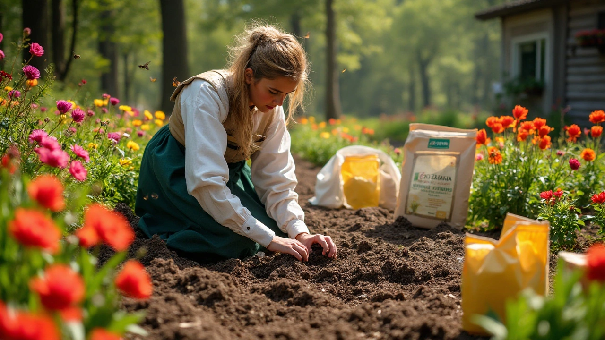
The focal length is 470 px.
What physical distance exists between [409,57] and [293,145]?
84.5 feet

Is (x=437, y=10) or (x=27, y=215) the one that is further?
(x=437, y=10)

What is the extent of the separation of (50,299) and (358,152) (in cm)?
334

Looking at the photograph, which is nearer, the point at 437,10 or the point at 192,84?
the point at 192,84

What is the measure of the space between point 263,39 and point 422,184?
1643 millimetres

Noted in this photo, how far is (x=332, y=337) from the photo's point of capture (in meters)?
1.52

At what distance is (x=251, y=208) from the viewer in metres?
2.63

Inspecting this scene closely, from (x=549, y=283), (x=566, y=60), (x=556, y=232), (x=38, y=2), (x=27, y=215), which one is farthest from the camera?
(x=566, y=60)

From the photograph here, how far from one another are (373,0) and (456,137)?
3637 cm

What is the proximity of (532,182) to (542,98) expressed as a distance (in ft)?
24.4

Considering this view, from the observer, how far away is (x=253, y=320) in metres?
1.71

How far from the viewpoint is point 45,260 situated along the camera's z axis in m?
1.19

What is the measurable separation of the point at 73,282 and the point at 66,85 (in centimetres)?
731

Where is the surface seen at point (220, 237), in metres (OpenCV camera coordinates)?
(-0.41, 0.34, 2.38)

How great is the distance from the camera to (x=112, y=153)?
302cm

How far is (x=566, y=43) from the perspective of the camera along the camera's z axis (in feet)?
29.4

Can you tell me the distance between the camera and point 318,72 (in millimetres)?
39250

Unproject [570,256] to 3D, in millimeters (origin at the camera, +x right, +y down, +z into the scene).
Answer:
(872, 280, 1533)

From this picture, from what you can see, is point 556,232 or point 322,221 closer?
point 556,232

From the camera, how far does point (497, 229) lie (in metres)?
3.32

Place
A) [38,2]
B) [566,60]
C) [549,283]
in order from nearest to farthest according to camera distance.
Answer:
[549,283] < [38,2] < [566,60]

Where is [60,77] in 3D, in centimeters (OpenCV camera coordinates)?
(-364, -140, 709)

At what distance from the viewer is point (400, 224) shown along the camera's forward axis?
3326 millimetres
